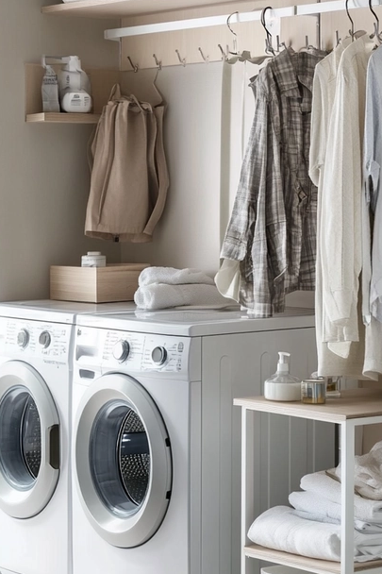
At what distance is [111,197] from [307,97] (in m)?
0.86

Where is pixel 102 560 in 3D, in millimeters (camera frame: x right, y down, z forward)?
(-249, 767, 3569)

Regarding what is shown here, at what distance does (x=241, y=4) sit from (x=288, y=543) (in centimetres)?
166

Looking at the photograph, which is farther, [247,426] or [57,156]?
[57,156]

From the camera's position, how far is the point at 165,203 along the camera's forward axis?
13.8 feet

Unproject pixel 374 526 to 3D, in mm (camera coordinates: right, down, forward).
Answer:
(444, 577, 3065)

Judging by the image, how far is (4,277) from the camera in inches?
160

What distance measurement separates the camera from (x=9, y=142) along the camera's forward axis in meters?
4.07

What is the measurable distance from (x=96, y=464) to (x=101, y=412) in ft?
0.50

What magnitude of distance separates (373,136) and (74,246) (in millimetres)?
1493

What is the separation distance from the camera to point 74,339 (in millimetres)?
3662

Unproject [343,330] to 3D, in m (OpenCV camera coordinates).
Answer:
(0.38, 0.11, 3.12)

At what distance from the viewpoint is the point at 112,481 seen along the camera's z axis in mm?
3573

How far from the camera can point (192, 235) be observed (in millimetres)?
4108

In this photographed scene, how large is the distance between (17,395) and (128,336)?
64 centimetres

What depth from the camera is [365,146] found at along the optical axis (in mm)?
3063

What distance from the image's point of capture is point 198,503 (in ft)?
10.8

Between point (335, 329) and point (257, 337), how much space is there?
35 cm

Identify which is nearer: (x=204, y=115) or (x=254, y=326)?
(x=254, y=326)

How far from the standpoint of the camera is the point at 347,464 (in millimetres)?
2948

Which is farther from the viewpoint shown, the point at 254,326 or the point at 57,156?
the point at 57,156
